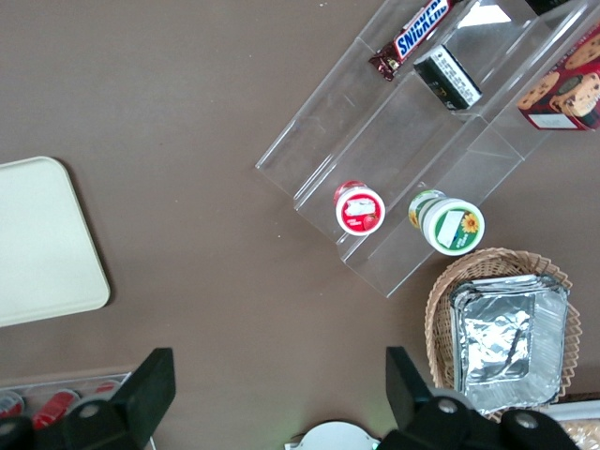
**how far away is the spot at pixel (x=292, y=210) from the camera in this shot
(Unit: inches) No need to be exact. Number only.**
23

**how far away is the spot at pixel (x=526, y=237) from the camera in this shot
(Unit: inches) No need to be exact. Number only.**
23

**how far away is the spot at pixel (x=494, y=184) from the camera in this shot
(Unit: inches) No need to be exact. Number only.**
17

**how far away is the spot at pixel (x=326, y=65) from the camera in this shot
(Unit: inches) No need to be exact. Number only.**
21

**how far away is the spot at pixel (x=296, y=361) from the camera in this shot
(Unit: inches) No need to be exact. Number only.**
26

